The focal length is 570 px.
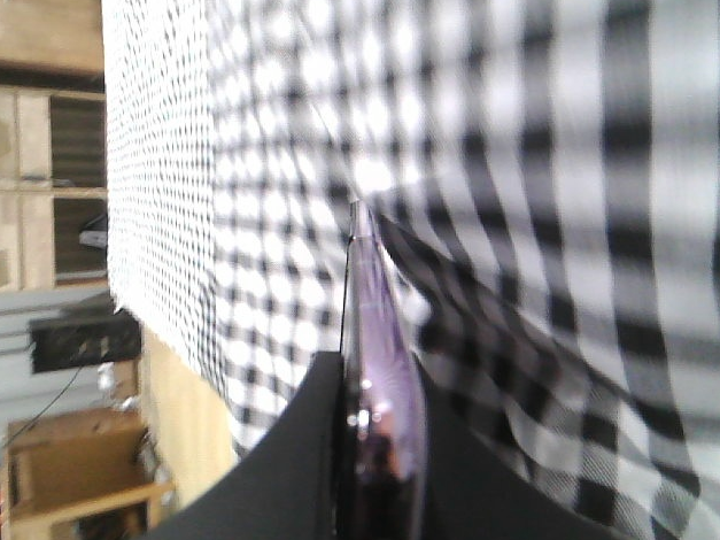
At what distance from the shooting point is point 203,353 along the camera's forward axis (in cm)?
71.3

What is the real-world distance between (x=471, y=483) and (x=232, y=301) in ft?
0.862

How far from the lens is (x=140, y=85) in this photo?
0.948 meters

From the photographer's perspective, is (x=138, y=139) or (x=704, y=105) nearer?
(x=704, y=105)

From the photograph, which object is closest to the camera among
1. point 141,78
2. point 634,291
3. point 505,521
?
point 505,521

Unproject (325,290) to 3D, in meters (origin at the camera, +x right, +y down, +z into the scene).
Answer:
(-0.016, 0.010, 0.270)

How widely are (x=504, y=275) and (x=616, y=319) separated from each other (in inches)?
1.61

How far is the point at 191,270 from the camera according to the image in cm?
74.7

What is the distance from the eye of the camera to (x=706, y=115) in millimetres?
104

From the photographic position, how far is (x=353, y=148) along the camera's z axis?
0.743 feet

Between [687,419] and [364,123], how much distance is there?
14.0 cm

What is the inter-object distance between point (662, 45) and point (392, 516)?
99mm

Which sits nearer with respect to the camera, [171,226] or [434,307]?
[434,307]

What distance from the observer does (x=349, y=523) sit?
87mm

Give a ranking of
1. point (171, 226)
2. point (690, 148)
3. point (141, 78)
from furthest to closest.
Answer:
1. point (141, 78)
2. point (171, 226)
3. point (690, 148)

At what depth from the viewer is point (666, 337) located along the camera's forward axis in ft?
0.411

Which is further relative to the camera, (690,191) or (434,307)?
(434,307)

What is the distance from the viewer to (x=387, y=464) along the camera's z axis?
86mm

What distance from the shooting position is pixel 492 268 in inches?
6.90

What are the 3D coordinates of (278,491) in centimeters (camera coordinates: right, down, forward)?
(-1.0, 2.7, 7.0)

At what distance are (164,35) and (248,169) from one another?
2.006 ft

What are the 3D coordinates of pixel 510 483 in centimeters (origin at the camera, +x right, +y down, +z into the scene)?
(1.9, 2.7, 7.3)

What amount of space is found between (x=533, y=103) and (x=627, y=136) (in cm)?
2.6
